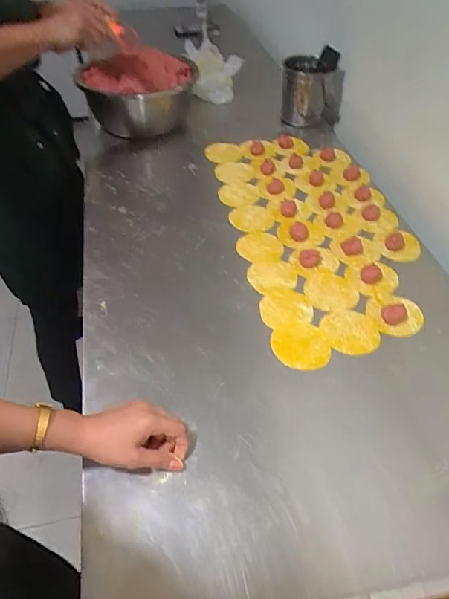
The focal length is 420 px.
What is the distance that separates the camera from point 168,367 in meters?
0.587

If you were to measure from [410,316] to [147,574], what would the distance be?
1.589 feet

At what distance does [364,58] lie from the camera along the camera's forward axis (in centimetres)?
89.1

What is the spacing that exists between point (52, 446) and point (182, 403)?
0.542 feet

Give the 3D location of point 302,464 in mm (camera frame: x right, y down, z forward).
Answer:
(94, 198, 502)

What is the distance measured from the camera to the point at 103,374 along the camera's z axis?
0.570 metres

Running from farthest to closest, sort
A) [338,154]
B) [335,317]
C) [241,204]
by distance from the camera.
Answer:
[338,154] > [241,204] > [335,317]

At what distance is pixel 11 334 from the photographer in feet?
5.846

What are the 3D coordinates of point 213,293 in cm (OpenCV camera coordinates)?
(-1.7, -1.0, 67.5)

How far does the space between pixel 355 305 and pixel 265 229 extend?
0.766 feet

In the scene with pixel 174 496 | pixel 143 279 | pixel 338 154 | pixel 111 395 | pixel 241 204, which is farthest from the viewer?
pixel 338 154

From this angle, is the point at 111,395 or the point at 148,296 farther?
the point at 148,296

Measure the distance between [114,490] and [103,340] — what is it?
219 millimetres

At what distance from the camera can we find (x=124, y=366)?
0.585 meters

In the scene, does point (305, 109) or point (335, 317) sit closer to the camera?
point (335, 317)

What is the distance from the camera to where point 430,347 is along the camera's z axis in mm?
601

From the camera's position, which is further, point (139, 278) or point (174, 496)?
point (139, 278)

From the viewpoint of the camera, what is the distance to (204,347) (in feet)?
2.003

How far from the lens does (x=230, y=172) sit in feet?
2.997

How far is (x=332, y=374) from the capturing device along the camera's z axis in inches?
22.83

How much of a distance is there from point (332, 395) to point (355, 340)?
9.8 cm

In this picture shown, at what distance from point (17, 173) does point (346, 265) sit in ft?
2.300

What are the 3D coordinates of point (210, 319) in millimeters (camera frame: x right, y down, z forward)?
(-21, 30, 643)
